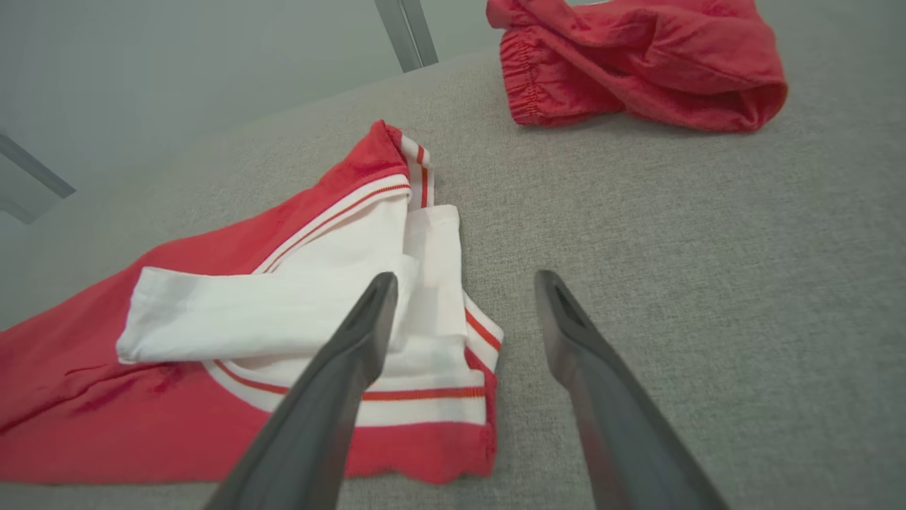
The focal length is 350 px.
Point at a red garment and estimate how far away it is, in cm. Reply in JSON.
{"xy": [671, 61], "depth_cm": 15.7}
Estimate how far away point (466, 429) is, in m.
0.123
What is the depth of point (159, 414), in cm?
16.0
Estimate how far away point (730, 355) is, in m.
0.120
